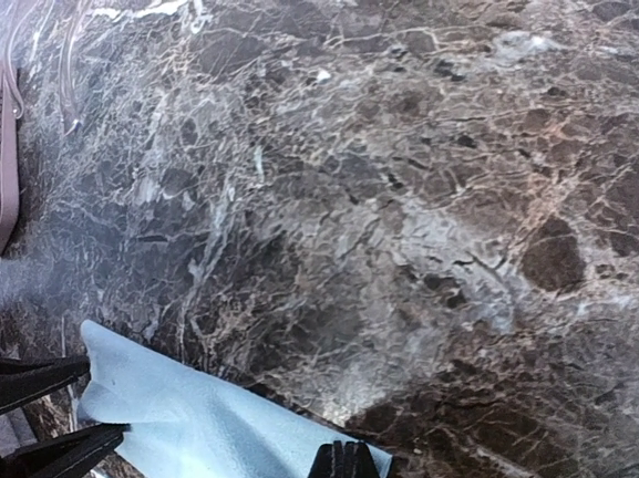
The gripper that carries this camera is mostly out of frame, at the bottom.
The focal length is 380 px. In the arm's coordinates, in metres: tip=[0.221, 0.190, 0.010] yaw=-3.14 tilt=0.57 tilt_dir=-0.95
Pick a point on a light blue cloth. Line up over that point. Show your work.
Light blue cloth: at (225, 450)
Going straight down, the gripper lands at: (349, 452)
Error right in the image ≈ -0.044 m
Error up in the image ≈ -0.010 m
Image right, in the arm's axes = (cos(yaw), sin(yaw)) = (cos(-3.14), sin(-3.14)) = (-1.000, -0.002)
Image up, in the arm's axes = (-sin(yaw), cos(yaw)) = (0.002, -1.000)
Move = error right × image right + error up × image up = -0.044 × (-1.000, -0.002) + (-0.010) × (0.002, -1.000) = (0.044, 0.010) m
New position = tip + move = (0.221, 0.190) + (0.044, 0.010) = (0.265, 0.200) m
Length of the move = √(0.044² + 0.010²) = 0.045 m
Lined up to begin with (within 0.02 m)? 0.045 ≥ 0.02, so no
